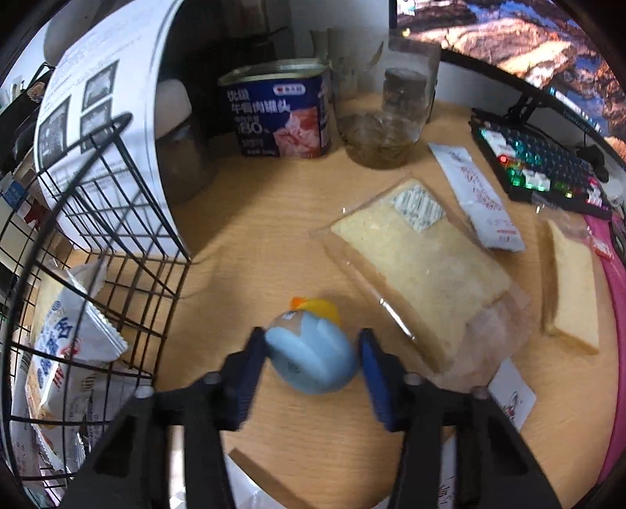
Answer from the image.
1. Now determine: the wooden desk located at <274, 235> or the light-blue egg-shaped toy located at <313, 352>, which is farther from the camera?
wooden desk
2. Which has the larger distance to the camera, the wrapped sandwich located at <419, 266> or the white sachet located at <477, 196>?
white sachet
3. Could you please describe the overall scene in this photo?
The photo looks down on a light wooden desk holding packaged food, a can, a clear container and a small rounded toy. A black wire basket with packets in it stands on the left, while a lit keyboard and a monitor are on the right. The two dark jaws of a gripper reach in from the bottom.
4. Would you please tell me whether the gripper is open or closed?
It is open.
5. From this vantage point, how far off is the blue meat can located at <282, 110>? Give it in cm.
16.5
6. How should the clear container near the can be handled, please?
Please keep it upright and move it slowly, so that whatever is inside doesn't spill.
